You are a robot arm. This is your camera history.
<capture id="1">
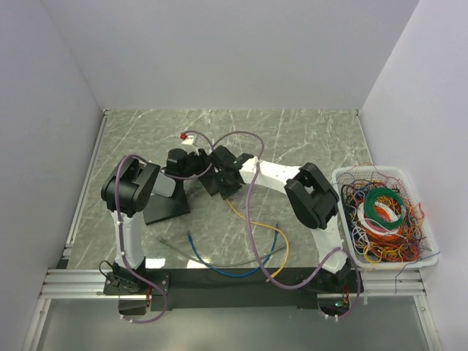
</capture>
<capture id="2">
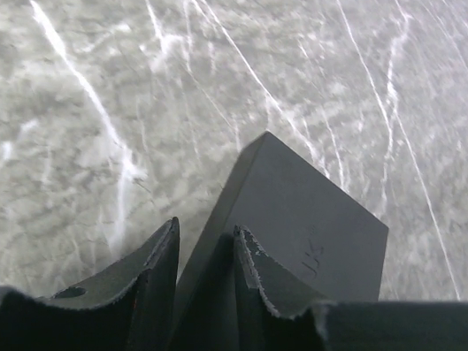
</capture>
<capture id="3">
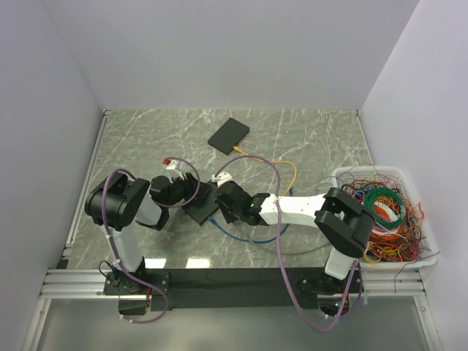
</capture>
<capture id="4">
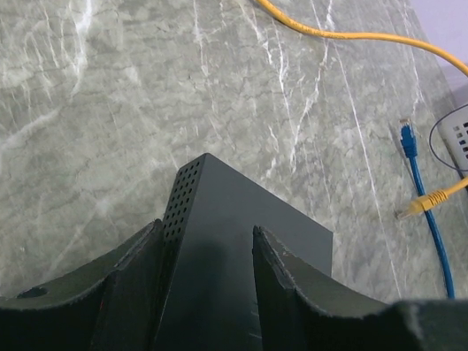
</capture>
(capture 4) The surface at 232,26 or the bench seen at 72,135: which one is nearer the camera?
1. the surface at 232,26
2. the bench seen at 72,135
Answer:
2
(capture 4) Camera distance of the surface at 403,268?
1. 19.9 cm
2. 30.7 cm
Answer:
2
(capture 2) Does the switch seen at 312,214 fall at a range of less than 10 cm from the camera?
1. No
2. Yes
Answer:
1
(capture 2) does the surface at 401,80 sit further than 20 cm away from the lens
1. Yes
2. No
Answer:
1
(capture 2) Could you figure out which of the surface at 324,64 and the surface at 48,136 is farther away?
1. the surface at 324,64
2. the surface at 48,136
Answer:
1
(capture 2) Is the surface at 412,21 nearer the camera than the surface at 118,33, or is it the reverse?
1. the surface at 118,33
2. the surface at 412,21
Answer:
1
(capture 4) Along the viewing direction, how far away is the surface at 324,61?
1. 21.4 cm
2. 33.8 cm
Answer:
2
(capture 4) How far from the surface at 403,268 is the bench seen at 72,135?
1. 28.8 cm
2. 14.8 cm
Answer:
1
